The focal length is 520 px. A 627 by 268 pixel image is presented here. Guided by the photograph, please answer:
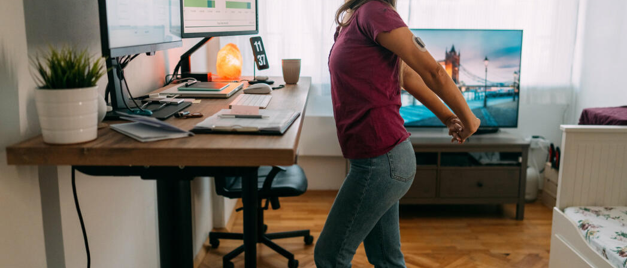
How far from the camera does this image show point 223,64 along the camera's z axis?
2.36 m

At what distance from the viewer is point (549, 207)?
3431mm

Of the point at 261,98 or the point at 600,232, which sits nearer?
the point at 261,98

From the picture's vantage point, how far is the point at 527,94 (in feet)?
11.6

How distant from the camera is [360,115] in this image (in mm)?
1284

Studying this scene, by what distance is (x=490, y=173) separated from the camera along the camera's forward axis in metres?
3.20

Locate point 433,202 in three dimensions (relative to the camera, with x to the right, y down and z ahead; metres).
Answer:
(0.74, 0.42, 3.20)

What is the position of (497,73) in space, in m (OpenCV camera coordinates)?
(1.17, -0.38, 3.29)

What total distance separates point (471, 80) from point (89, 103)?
272cm

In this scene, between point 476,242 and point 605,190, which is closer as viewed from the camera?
point 605,190

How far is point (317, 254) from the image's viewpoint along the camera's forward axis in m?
1.38

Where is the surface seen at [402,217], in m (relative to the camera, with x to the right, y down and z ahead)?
(0.56, 0.53, 3.27)

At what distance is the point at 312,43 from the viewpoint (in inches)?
137

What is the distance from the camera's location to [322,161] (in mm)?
3715

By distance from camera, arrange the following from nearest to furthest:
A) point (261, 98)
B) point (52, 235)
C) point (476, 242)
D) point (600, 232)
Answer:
point (52, 235) < point (261, 98) < point (600, 232) < point (476, 242)

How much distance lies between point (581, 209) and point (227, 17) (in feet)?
5.60

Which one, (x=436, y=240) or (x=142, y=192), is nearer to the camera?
(x=142, y=192)

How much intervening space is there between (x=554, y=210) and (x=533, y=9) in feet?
5.56

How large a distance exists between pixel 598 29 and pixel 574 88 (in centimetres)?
43

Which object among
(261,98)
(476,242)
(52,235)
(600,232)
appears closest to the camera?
(52,235)

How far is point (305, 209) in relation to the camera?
11.1 ft

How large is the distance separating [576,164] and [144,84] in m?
1.79

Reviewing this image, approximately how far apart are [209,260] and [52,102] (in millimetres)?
1845
